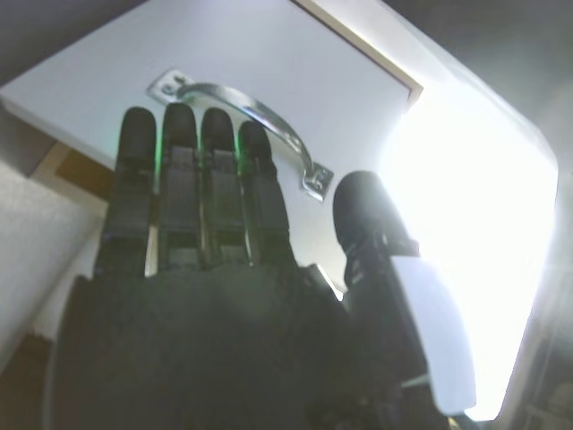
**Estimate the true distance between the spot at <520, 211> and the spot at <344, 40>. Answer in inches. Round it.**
I'd say 19 in.

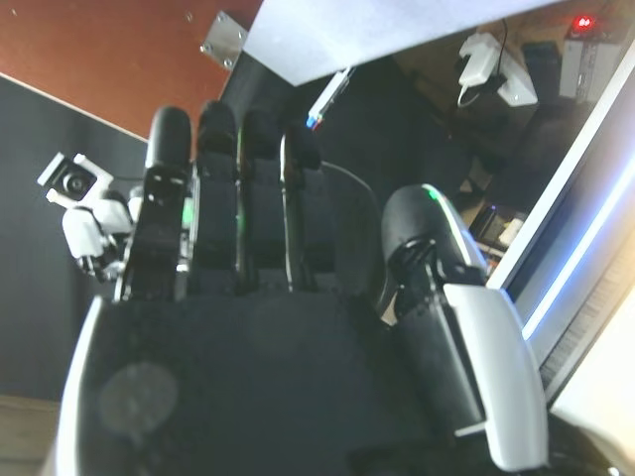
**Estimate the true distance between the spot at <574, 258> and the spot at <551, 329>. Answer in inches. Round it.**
I'd say 3 in.

